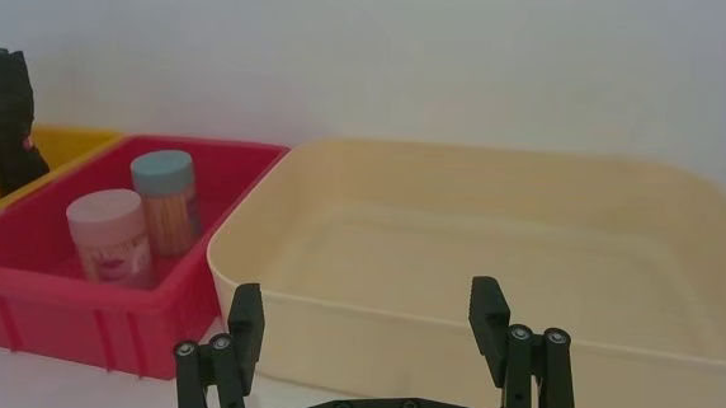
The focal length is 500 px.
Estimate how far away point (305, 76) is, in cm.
48.0
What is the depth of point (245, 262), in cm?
36.9
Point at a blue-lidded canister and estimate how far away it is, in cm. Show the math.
Pixel: (163, 176)
Edge pixels: (159, 152), (175, 255)
Apparent span = √((175 - 159)² + (255 - 152)²) = 104 px
Physical span ≈ 9.0 cm
Depth = focal length · physical span / apparent span = 500 · 9.0 / 104 = 43.3 cm
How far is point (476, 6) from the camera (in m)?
0.423
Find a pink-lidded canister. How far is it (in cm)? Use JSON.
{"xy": [107, 220], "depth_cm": 33.4}
